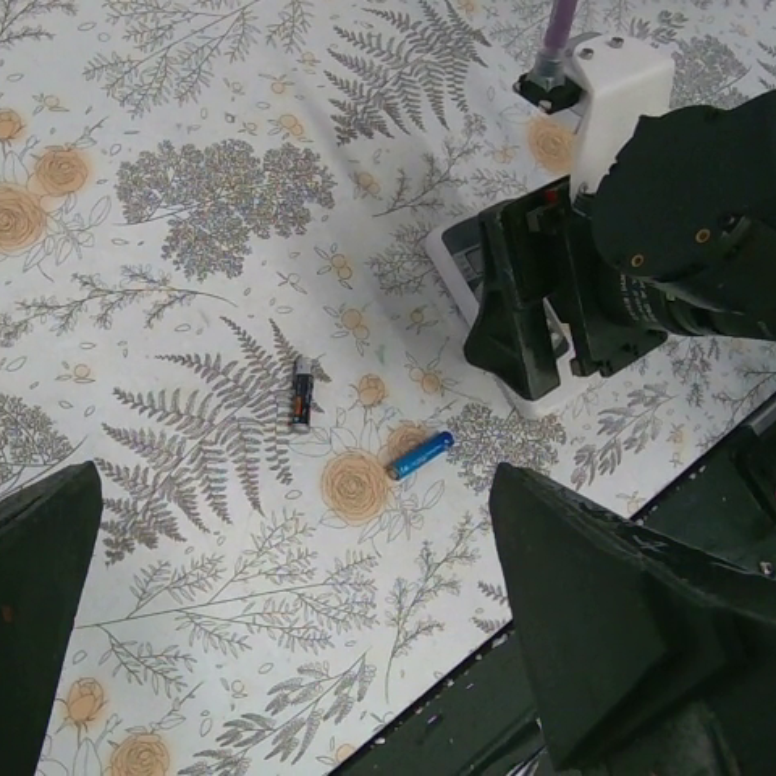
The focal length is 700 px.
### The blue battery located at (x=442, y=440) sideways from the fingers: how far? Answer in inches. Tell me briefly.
Just about 3.2 inches right.

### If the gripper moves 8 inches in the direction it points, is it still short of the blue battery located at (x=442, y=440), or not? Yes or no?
No.

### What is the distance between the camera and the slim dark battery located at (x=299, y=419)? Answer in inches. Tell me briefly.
Estimated at 15.0 inches.

